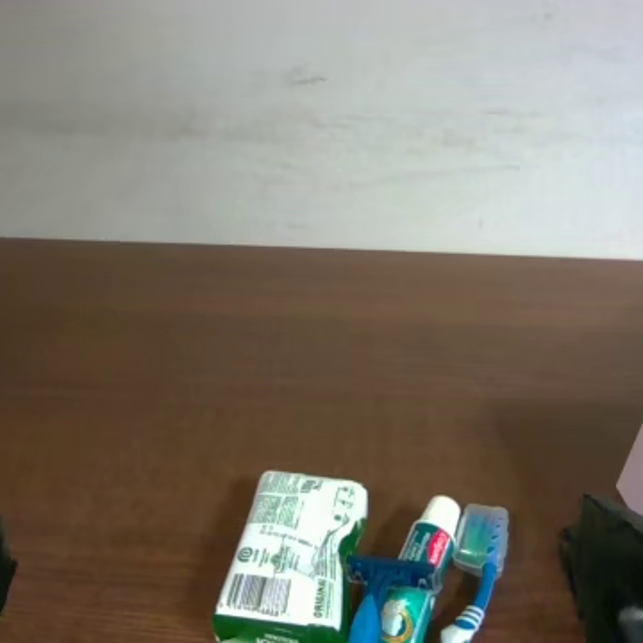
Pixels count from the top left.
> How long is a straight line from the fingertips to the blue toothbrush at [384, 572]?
about 18.1 cm
